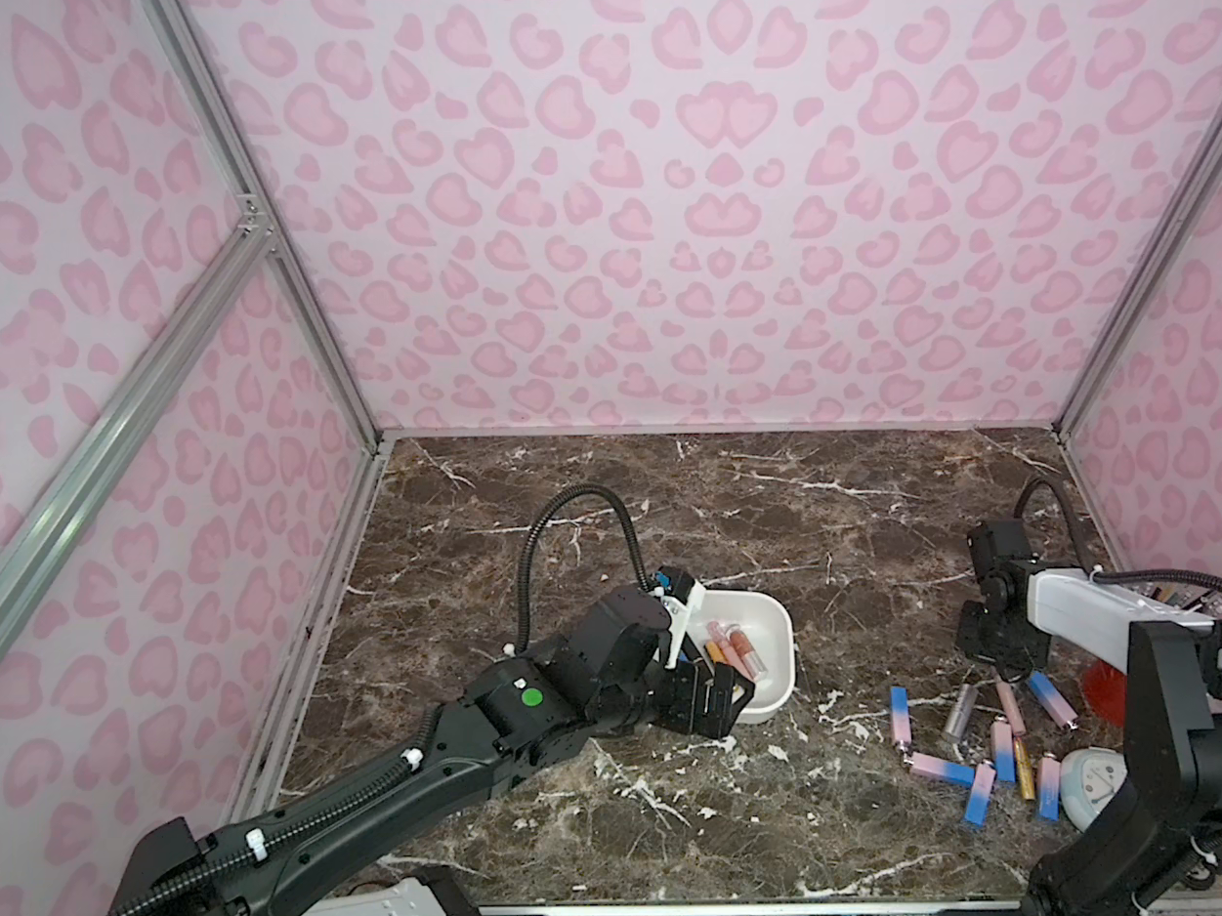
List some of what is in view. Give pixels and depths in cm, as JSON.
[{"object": "diagonal aluminium frame bar", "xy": [110, 436], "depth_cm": 68.8}, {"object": "aluminium corner frame post", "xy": [223, 116], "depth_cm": 85.0}]
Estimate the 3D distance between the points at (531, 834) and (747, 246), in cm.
80.7
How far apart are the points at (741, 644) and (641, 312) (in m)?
0.515
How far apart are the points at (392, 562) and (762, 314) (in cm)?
66.4
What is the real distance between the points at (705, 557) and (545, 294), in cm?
45.4
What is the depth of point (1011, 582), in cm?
72.8
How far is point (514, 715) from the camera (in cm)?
53.6
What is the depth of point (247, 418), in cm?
95.7
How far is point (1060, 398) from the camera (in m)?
1.259
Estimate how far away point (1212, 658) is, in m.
0.532
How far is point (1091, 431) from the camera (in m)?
1.229
